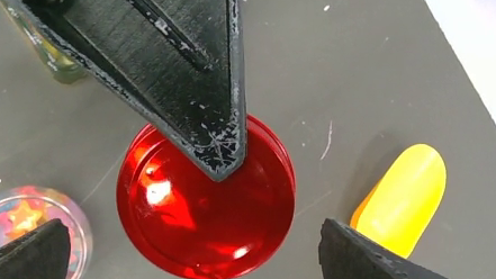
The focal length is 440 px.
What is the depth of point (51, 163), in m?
0.356
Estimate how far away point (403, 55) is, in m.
0.471
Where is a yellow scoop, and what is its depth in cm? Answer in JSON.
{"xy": [397, 210], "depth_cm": 39.3}
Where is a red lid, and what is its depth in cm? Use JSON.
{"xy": [204, 228], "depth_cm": 15.5}
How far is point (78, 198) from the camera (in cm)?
36.0
